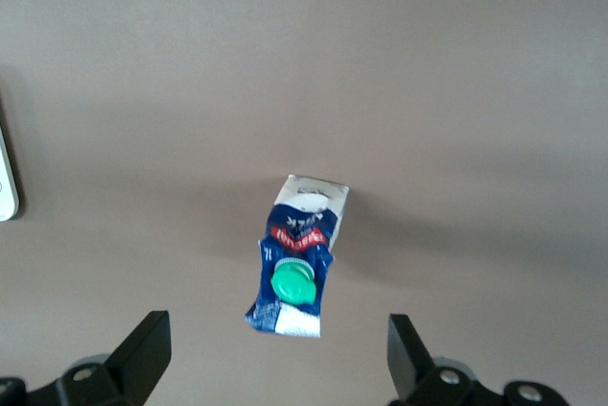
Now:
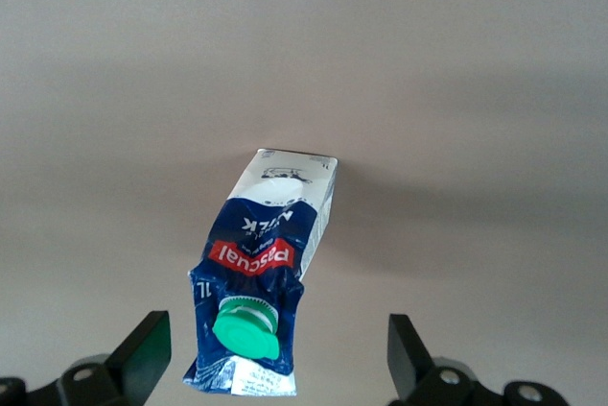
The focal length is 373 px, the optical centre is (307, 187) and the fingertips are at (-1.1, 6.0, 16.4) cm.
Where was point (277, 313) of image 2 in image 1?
[314, 273]
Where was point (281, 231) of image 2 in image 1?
[316, 225]
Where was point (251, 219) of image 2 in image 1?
[292, 218]
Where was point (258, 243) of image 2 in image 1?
[298, 232]
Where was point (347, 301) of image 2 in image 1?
[346, 305]
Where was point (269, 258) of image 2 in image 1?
[309, 239]
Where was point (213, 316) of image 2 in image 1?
[271, 272]
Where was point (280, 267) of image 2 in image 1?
[318, 244]
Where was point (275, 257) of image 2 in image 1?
[314, 238]
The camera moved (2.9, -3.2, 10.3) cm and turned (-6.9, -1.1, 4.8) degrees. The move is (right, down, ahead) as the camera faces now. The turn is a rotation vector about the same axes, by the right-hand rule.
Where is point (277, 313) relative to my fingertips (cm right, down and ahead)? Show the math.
Same point in image 1: (314, 273)
Lens distortion: small
Without the rotation = (314, 273) rotated by (6.9, 1.1, -4.8) degrees = (326, 226)
Shift in y = 226 - 313 = -87 px
Pixels from centre = 226 - 187 = 39 px
Depth = (focal length * move down - pixels from centre * move ahead) / shift = (373 * (-3.2) - 39 * 10.3) / (-87) = (-1193.6 - 401.7) / (-87) = -1595.3 / (-87) = 18.3 cm
Right of the camera = (x - centre x) * depth / focal length = (277 - 307) * 18.3 / 373 = -1.5 cm
Down from the camera = (y - centre y) * depth / focal length = (313 - 187) * 18.3 / 373 = 6.2 cm
From the fingertips = (right, down, depth) - fingertips = (-1.5, 6.2, 18.3) - (-1.1, 6.0, 16.4) = (-0.4, 0.2, 1.9) cm
Between the fingers? no
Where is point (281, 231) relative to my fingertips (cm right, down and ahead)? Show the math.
Same point in image 1: (316, 225)
Lens distortion: small
Without the rotation = (316, 225) rotated by (6.9, 1.1, -4.8) degrees = (324, 179)
Shift in y = 179 - 231 = -52 px
Pixels from centre = 179 - 187 = -8 px
Depth = (focal length * move down - pixels from centre * move ahead) / shift = (373 * (-3.2) - (-8) * 10.3) / (-52) = (-1193.6 - (-82.4)) / (-52) = -1111.2 / (-52) = 21.4 cm
Right of the camera = (x - centre x) * depth / focal length = (281 - 307) * 21.4 / 373 = -1.5 cm
Down from the camera = (y - centre y) * depth / focal length = (231 - 187) * 21.4 / 373 = 2.5 cm
From the fingertips = (right, down, depth) - fingertips = (-1.5, 2.5, 21.4) - (-1.1, 6.0, 16.4) = (-0.4, -3.5, 5.0) cm
Between the fingers? no
